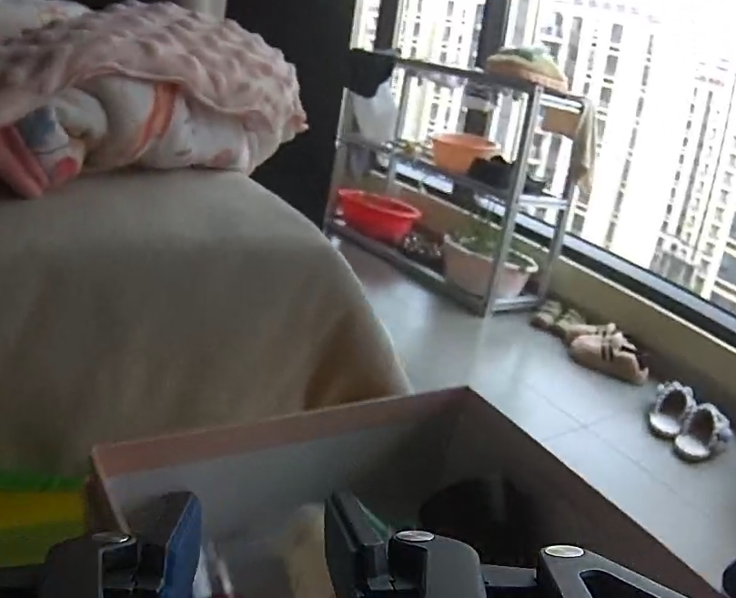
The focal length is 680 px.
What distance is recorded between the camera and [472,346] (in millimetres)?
2009

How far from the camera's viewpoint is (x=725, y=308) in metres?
2.094

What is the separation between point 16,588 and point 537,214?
2424 mm

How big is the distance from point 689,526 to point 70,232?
1442 millimetres

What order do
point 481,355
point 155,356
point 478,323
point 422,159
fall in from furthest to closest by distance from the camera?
point 422,159 → point 478,323 → point 481,355 → point 155,356

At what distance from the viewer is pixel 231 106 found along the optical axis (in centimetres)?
40.5

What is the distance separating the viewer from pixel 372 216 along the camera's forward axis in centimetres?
270.8

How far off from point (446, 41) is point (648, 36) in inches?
36.99

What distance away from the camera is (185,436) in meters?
0.268

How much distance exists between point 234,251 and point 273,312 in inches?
1.65

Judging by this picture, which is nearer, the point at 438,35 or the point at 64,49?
the point at 64,49

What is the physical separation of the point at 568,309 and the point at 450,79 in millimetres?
935

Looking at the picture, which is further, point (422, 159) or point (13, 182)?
point (422, 159)

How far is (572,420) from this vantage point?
5.608ft

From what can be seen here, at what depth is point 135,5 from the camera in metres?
0.359

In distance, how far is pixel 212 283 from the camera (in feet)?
1.136

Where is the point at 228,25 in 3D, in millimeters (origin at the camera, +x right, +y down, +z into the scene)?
(-84, -178, 409)

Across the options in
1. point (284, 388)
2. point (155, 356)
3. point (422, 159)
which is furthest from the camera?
point (422, 159)

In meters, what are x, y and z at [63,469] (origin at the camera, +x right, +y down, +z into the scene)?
(-0.161, 0.091, 0.329)

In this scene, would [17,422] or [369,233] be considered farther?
[369,233]

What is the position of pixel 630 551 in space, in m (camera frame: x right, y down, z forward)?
(0.119, 0.106, 0.269)

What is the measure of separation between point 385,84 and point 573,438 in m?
1.599

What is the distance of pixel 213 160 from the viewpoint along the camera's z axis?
0.430 metres
